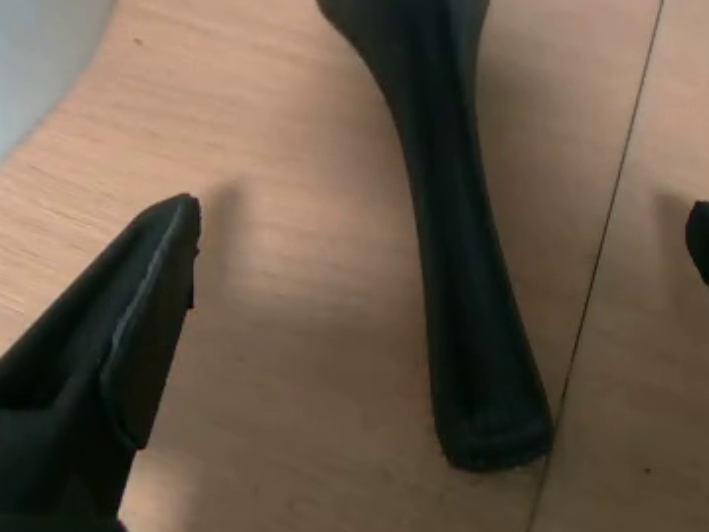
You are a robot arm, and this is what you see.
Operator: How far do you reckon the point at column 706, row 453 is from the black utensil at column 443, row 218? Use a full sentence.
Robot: Taking depth into account, the point at column 706, row 453 and the black utensil at column 443, row 218 are 77 millimetres apart.
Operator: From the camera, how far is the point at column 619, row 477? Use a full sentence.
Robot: The range from the camera to the point at column 619, row 477 is 138 millimetres.
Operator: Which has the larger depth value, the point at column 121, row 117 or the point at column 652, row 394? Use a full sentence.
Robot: Between the point at column 121, row 117 and the point at column 652, row 394, the more distant from the lens is the point at column 121, row 117.
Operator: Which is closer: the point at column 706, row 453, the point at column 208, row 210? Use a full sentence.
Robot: When the point at column 706, row 453 and the point at column 208, row 210 are compared by distance to the camera, the closer is the point at column 706, row 453.
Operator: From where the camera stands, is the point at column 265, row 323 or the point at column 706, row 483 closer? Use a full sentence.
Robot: Of the point at column 265, row 323 and the point at column 706, row 483, the lower depth value goes to the point at column 706, row 483.
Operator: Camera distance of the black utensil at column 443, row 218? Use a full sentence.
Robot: The black utensil at column 443, row 218 is at a depth of 147 millimetres.
